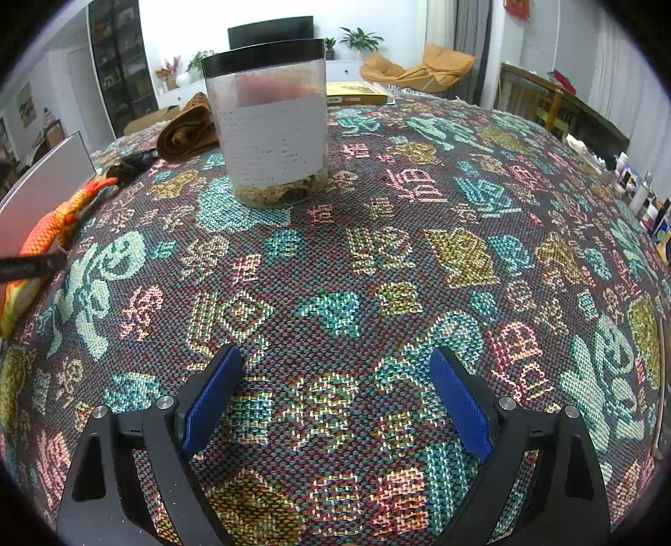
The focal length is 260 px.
<question>Depth estimate for the spot at (185, 224), please.
A: 10cm
B: 32cm
C: 5cm
D: 18cm</question>
<answer>D</answer>
<question>Distance of the spot at (330, 410) relative to the spot at (185, 224)?
A: 17cm
B: 74cm
C: 35cm</question>
<answer>A</answer>
<question>the spot at (292, 147) further from lens than the spot at (330, 410)
A: Yes
B: No</question>
<answer>A</answer>
